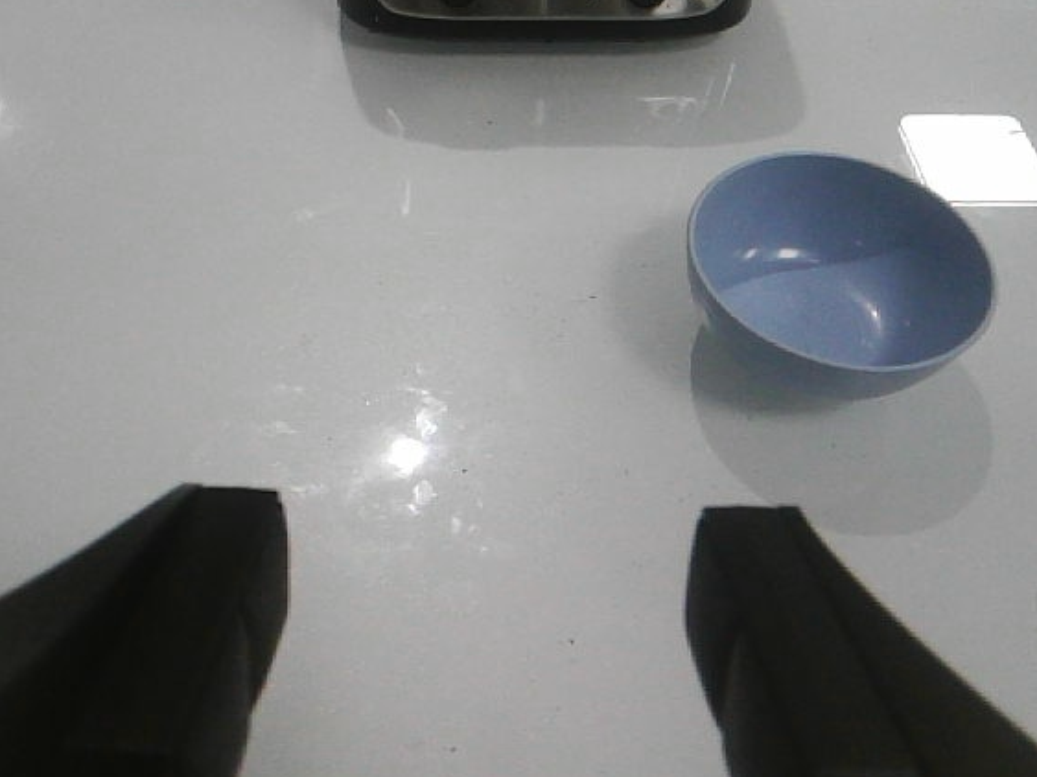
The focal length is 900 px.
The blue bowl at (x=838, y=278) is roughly 134mm across.
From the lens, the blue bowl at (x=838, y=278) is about 463mm away.
